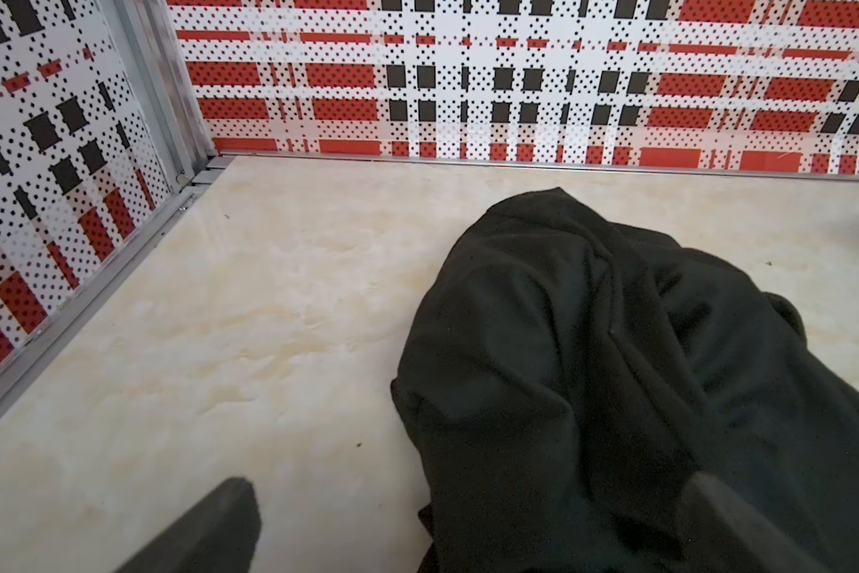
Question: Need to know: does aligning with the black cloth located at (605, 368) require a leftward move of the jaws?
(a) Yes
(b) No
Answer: (b)

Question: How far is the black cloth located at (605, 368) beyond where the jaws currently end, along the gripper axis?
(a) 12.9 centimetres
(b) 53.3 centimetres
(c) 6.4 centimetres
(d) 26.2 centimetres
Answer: (c)

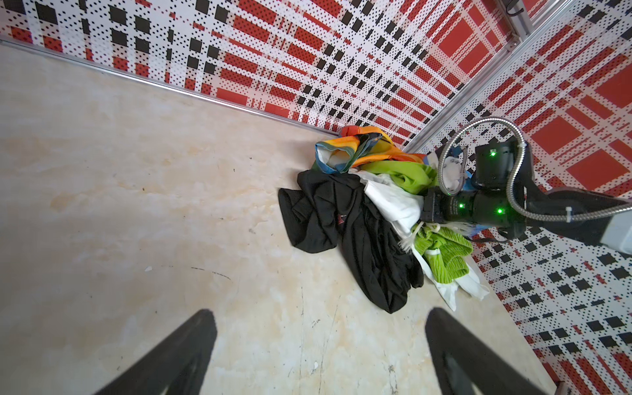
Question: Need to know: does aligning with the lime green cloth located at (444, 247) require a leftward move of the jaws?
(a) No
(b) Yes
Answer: (a)

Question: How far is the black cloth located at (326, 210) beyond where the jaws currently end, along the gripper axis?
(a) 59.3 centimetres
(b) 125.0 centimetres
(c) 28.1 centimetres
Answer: (c)

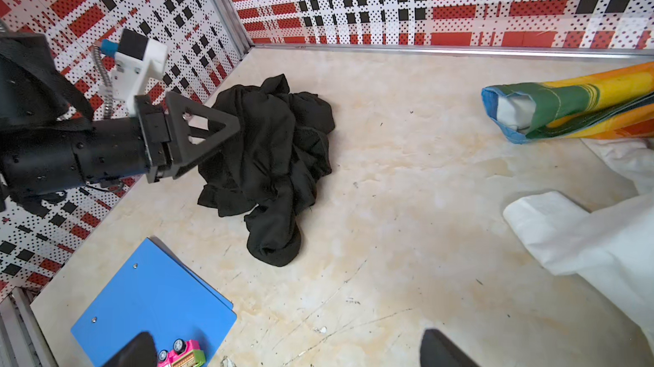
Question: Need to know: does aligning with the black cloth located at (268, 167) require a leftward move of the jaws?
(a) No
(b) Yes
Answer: (b)

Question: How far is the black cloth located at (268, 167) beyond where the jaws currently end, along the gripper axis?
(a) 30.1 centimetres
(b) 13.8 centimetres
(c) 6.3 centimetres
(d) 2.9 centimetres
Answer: (a)

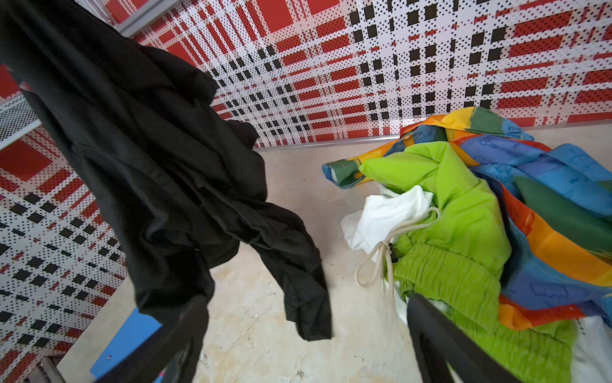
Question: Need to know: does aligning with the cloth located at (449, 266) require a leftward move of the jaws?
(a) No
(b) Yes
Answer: (a)

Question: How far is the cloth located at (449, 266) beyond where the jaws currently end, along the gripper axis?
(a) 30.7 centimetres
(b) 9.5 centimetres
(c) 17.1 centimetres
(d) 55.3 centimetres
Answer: (b)

